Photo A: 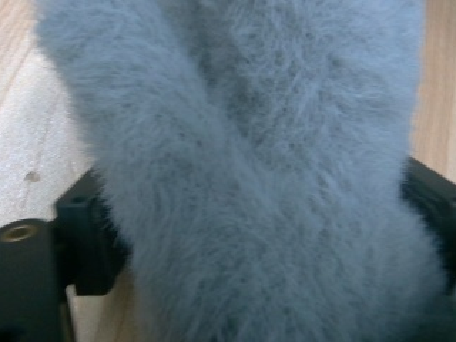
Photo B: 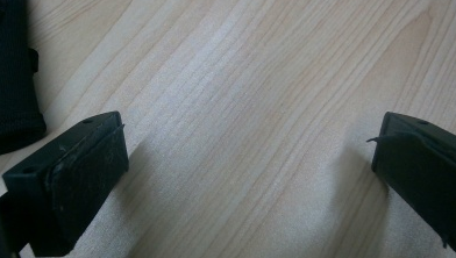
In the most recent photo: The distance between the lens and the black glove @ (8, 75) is nine centimetres.
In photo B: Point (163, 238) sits nine centimetres from the camera.
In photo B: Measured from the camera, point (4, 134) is nine centimetres away.
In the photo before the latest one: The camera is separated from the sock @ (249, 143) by seven centimetres.
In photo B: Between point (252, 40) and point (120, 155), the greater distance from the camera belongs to point (252, 40).
